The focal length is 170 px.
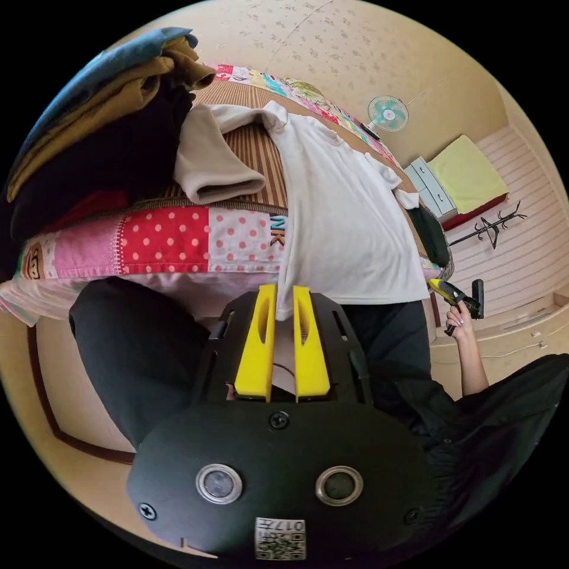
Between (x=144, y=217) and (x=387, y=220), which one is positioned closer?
(x=144, y=217)

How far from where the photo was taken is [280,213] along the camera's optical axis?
22.4cm

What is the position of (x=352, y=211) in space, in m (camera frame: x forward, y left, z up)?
(0.313, -0.140, 0.164)

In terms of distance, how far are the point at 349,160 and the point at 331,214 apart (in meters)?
0.37

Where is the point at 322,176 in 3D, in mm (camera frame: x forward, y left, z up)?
(300, -76, 238)

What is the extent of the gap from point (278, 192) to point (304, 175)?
7.1cm

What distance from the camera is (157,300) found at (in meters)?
0.19

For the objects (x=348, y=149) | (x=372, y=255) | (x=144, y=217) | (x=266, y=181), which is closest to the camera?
(x=144, y=217)

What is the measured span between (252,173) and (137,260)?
0.576ft

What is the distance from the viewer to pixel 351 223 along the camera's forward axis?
0.30 meters

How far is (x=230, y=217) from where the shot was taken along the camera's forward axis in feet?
0.63

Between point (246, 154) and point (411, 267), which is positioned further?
point (411, 267)

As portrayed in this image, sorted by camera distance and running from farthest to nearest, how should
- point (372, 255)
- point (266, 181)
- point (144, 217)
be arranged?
point (372, 255)
point (266, 181)
point (144, 217)

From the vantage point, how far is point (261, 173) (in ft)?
0.76

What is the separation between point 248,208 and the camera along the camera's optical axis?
201 millimetres

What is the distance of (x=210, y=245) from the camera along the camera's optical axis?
18.4 centimetres

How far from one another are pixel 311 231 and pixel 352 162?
0.43 meters

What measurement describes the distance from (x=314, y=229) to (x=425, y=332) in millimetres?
413

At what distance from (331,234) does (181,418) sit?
0.28 meters

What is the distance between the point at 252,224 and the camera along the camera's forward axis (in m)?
0.21

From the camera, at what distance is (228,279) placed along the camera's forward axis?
22.6 centimetres

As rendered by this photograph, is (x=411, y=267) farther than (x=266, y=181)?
Yes

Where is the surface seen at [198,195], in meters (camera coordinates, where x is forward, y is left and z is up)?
(0.154, 0.097, 0.106)
